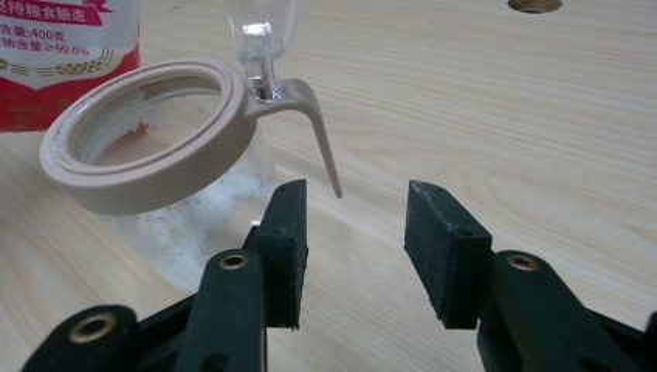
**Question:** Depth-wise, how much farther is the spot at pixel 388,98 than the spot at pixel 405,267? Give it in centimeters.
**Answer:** Roughly 9.8 centimetres

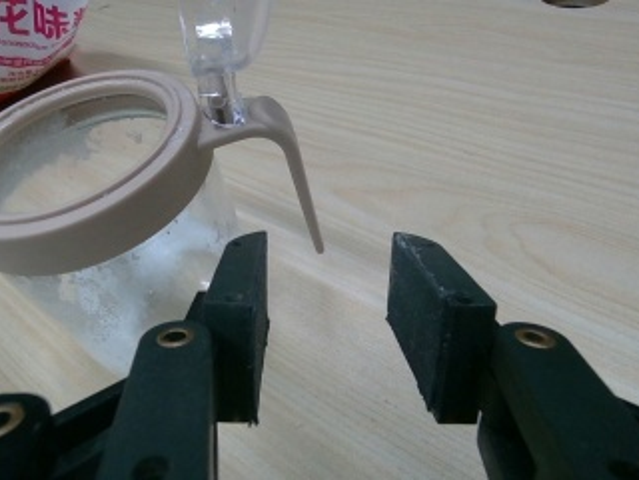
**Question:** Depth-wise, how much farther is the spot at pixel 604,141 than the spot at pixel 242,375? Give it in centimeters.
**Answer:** Roughly 16.3 centimetres

